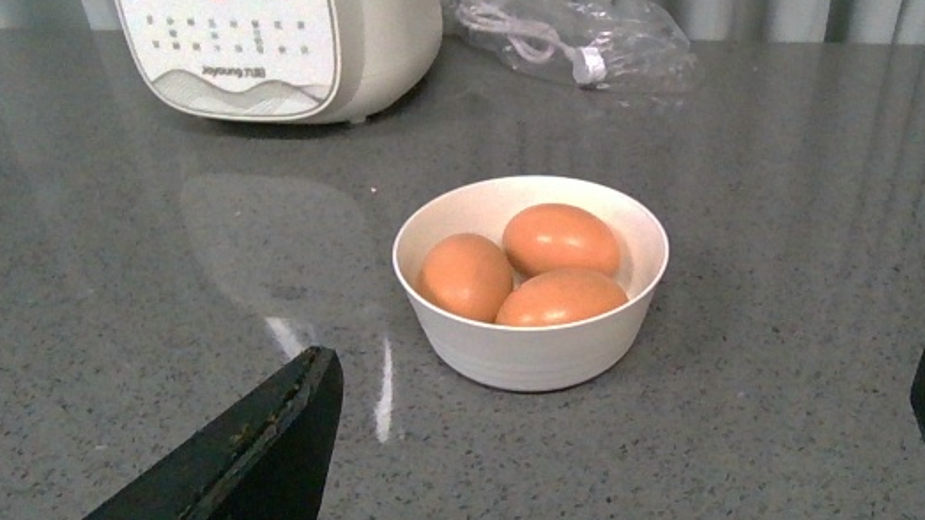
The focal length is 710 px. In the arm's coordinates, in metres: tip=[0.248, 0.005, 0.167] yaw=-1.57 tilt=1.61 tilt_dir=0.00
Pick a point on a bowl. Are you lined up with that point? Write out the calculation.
Bowl: pixel (568, 354)
Going straight down, the gripper lands: below the picture
Gap right in the picture ~ -0.006 m
Gap up in the picture ~ 0.135 m
Picture right, in the arm's axes = (cos(yaw), sin(yaw)) = (cos(-1.57), sin(-1.57)) = (0.001, -1.000)
Picture up, in the arm's axes = (-sin(yaw), cos(yaw)) = (1.000, 0.001)
Move = gap right * picture right + gap up * picture up = -0.006 * (0.001, -1.000) + 0.135 * (1.000, 0.001) = (0.135, 0.006) m
New position = tip + move = (0.248, 0.005) + (0.135, 0.006) = (0.383, 0.011) m
Length of the move = sqrt(0.135**2 + 0.006**2) = 0.135 m
Lined up (within 0.02 m)? 0.135 >= 0.02, so no
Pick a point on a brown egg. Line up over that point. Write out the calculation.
Brown egg: pixel (565, 296)
Going straight down, the gripper lands: below the picture
Gap right in the picture ~ -0.007 m
Gap up in the picture ~ 0.152 m
Picture right, in the arm's axes = (cos(yaw), sin(yaw)) = (cos(-1.57), sin(-1.57)) = (0.001, -1.000)
Picture up, in the arm's axes = (-sin(yaw), cos(yaw)) = (1.000, 0.001)
Move = gap right * picture right + gap up * picture up = -0.007 * (0.001, -1.000) + 0.152 * (1.000, 0.001) = (0.152, 0.007) m
New position = tip + move = (0.248, 0.005) + (0.152, 0.007) = (0.400, 0.012) m
Length of the move = sqrt(0.152**2 + 0.007**2) = 0.152 m
Already lined up (within 0.02 m)? 0.152 >= 0.02, so no
